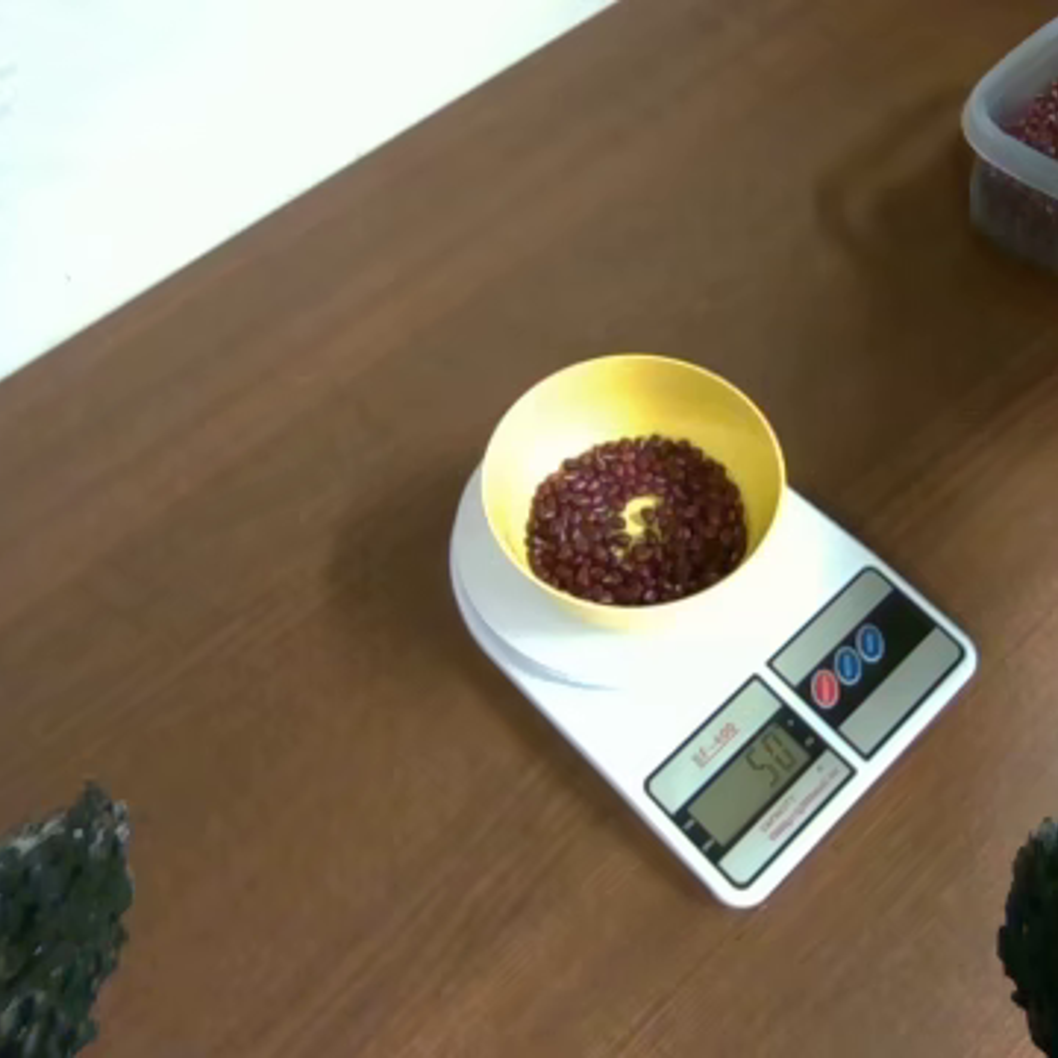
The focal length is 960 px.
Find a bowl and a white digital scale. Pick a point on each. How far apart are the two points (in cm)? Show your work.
Bowl: at (630, 395), depth ≈ 41.7 cm
White digital scale: at (742, 718), depth ≈ 39.0 cm
Offset in the image plane ≈ 14.3 cm
Depth offset = 41.7 − 39.0 = 2.7 cm
Total distance = √(offset in the image plane² + depth offset²) = √(14.3² + 2.7²) = 14.6 cm
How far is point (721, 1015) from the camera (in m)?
0.355
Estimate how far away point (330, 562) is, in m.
0.466
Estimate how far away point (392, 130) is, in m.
0.624
